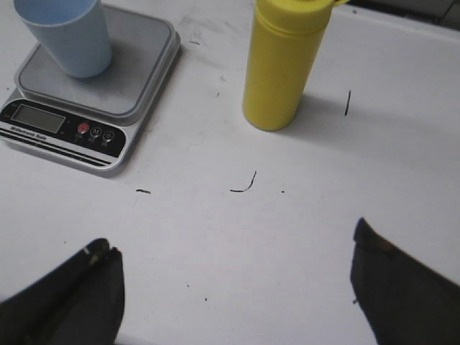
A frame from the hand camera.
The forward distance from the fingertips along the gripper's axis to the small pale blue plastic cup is 23 centimetres.
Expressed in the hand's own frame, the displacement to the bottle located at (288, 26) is 4 centimetres right, 7 centimetres up and 20 centimetres forward.
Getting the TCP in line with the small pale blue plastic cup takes 14 centimetres left and 7 centimetres up.
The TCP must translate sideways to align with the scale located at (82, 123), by 16 centimetres left.
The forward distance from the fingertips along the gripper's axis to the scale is 27 centimetres.
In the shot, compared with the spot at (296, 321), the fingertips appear higher.
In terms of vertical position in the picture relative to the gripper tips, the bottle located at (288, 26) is further up.
